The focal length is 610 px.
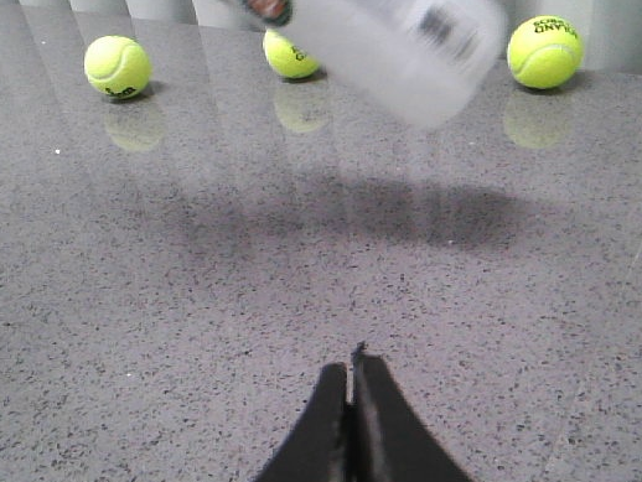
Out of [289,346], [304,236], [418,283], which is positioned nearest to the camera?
[289,346]

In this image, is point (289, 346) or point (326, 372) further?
point (289, 346)

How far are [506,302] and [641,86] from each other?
0.361 metres

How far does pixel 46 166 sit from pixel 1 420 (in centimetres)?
30.1

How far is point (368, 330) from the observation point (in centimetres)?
34.6

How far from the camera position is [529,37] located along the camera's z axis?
562 millimetres

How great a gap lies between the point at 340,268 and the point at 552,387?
0.151 metres

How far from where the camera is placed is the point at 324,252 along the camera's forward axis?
0.413 meters

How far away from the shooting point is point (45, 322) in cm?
38.2

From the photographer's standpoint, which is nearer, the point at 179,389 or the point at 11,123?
the point at 179,389

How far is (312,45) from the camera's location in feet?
1.085

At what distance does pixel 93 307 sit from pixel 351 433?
332 millimetres

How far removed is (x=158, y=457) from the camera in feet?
0.958

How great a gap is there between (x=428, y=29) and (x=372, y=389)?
25.2 cm

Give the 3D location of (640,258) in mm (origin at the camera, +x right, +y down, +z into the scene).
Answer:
(197, 11, 373)

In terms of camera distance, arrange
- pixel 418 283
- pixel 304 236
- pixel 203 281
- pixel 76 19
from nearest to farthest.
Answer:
pixel 418 283 → pixel 203 281 → pixel 304 236 → pixel 76 19

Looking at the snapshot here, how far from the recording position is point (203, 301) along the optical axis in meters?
0.383

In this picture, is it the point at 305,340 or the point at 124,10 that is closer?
the point at 305,340

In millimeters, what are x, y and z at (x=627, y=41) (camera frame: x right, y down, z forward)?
(309, -201, 609)

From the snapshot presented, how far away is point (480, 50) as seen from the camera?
12.23 inches

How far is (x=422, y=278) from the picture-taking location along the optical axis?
1.244ft

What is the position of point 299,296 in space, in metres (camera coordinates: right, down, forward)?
(-0.013, 0.034, 0.376)

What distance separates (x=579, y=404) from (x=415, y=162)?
26.1cm
